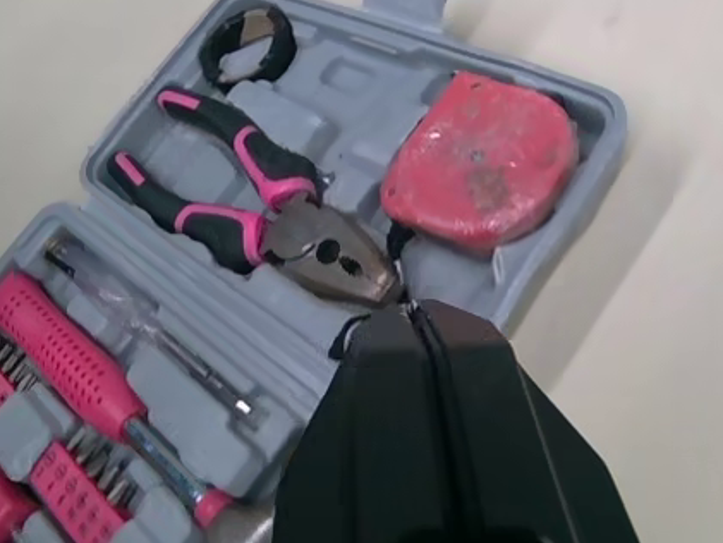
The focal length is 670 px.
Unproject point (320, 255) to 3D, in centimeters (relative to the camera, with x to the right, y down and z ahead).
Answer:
(-1.4, -0.6, 23.2)

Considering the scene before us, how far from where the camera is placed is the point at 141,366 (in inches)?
9.76

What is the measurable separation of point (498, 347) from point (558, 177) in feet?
0.45

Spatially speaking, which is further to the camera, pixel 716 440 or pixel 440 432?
pixel 716 440

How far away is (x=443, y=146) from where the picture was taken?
0.736 feet

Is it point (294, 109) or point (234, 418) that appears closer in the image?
point (234, 418)

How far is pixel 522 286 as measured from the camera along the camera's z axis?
202 millimetres

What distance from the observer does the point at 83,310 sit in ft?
0.91

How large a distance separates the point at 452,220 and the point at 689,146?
79mm

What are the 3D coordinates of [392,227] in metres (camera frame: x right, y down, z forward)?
(0.011, -0.015, 0.230)

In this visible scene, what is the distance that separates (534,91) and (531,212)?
0.141ft

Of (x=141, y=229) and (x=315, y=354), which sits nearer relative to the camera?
(x=315, y=354)

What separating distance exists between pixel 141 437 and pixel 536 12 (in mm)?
214

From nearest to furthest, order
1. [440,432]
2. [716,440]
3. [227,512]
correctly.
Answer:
[440,432] → [716,440] → [227,512]

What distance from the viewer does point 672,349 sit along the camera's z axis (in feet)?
0.63

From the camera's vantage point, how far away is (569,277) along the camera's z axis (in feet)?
0.69

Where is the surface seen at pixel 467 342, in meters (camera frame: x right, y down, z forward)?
(0.012, 0.008, 0.077)

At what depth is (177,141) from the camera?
0.29 metres

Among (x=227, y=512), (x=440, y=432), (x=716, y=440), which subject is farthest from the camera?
(x=227, y=512)

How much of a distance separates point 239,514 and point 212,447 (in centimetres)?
2.5

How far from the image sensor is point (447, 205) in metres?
0.21

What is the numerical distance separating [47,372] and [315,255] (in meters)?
0.12

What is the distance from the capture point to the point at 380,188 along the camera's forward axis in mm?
233
